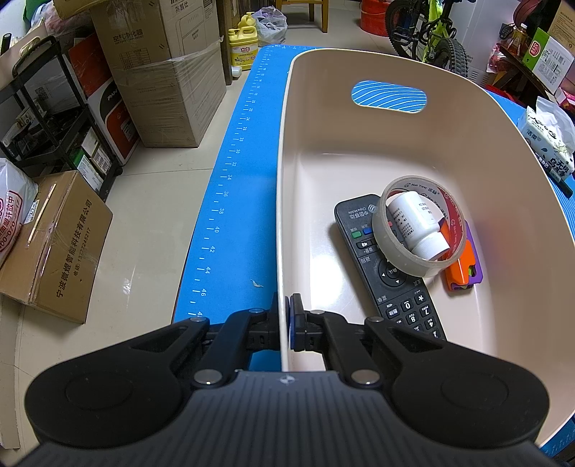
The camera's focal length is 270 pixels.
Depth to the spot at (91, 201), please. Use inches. 25.4 in
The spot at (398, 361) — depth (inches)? 2.4 in
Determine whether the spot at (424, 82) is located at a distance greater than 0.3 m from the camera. No
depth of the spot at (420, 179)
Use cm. 21.3 cm
